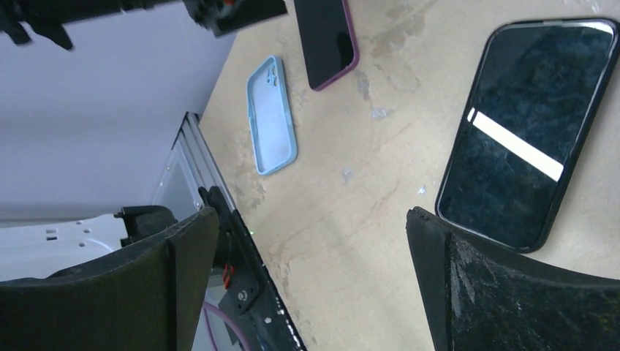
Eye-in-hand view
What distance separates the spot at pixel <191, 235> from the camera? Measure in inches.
about 4.6 in

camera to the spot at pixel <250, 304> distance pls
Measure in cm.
about 42.9 cm

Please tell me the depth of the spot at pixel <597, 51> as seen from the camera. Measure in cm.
about 18.3 cm

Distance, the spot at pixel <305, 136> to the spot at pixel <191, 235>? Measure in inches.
about 10.8 in

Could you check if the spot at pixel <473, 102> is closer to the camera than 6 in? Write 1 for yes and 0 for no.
0

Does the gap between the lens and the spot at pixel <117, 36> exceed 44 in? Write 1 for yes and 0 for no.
0

